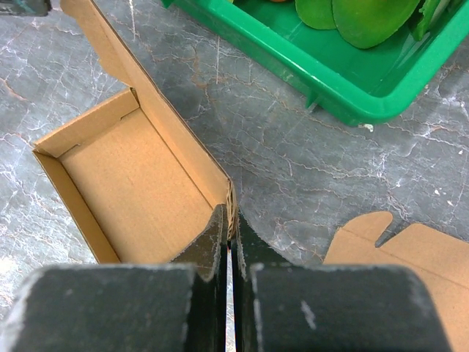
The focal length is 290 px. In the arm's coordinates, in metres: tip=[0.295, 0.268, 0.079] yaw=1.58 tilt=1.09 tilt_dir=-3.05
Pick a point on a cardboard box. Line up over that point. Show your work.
Cardboard box: at (141, 186)
Where the gripper would land: (242, 218)
Offset right in the image ≈ -0.077 m
Offset up in the image ≈ 0.025 m
Image right, in the arm's axes = (cos(yaw), sin(yaw)) = (cos(1.58), sin(1.58)) = (-0.009, 1.000)
Image up, in the arm's axes = (-sin(yaw), cos(yaw)) = (-1.000, -0.009)
Move = offset right × image right + offset up × image up = -0.077 × (-0.009, 1.000) + 0.025 × (-1.000, -0.009) = (-0.024, -0.077) m
Target = tip + move = (0.295, 0.268) + (-0.024, -0.077) = (0.271, 0.191) m
Distance to move = √((-0.024)² + (-0.077)²) = 0.081 m
Lined up before the move (within 0.02 m)? 0.081 ≥ 0.02, so no
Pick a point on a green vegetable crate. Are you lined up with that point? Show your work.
Green vegetable crate: at (282, 43)
Where the gripper would land: (242, 218)
Offset right in the image ≈ 0.031 m
Offset up in the image ≈ 0.096 m
Image right, in the arm's axes = (cos(yaw), sin(yaw)) = (cos(1.58), sin(1.58)) = (-0.009, 1.000)
Image up, in the arm's axes = (-sin(yaw), cos(yaw)) = (-1.000, -0.009)
Move = offset right × image right + offset up × image up = 0.031 × (-0.009, 1.000) + 0.096 × (-1.000, -0.009) = (-0.096, 0.030) m
Target = tip + move = (0.295, 0.268) + (-0.096, 0.030) = (0.199, 0.298) m
Distance to move = √((-0.096)² + 0.030²) = 0.101 m
Lined up (within 0.02 m)? 0.101 ≥ 0.02, so no
